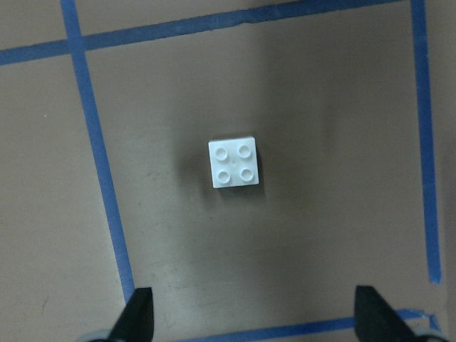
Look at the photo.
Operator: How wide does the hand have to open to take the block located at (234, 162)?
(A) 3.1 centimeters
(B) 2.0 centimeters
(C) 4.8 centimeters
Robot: A
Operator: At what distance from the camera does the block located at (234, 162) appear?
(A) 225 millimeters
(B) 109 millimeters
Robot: A
